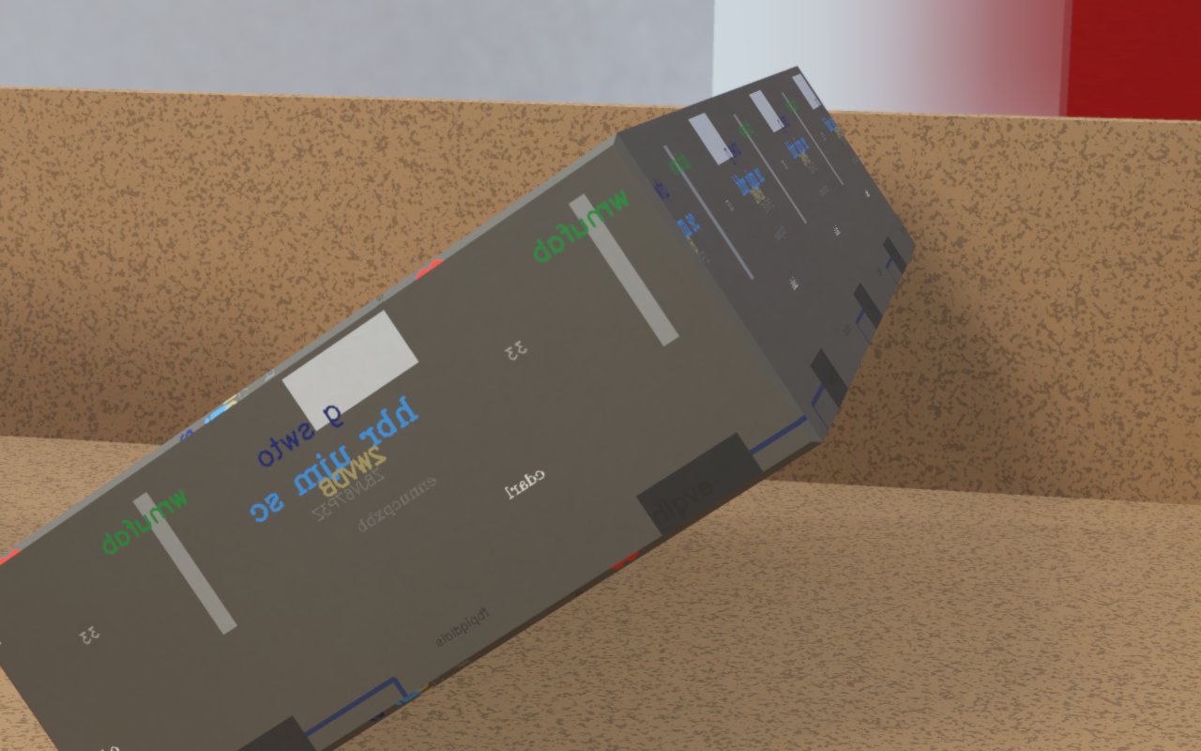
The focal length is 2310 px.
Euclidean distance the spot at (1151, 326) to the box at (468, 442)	23.0 cm.
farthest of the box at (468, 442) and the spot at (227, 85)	The spot at (227, 85).
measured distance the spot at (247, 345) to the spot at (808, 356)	23.7 cm.
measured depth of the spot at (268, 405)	24.1 cm.
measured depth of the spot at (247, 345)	46.9 cm.
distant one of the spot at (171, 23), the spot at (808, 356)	The spot at (171, 23).
